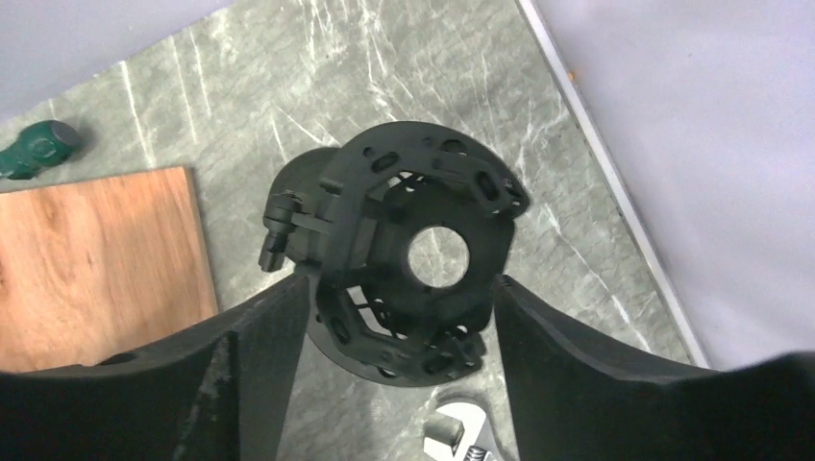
Query: How far do the fingertips need to slide left or right to match up with the green microphone at [46, 144]?
Result: 28.7cm to the left
Query: find the forward offset of the green microphone at [46, 144] from the fingertips along the approach axis
Result: 17.8cm
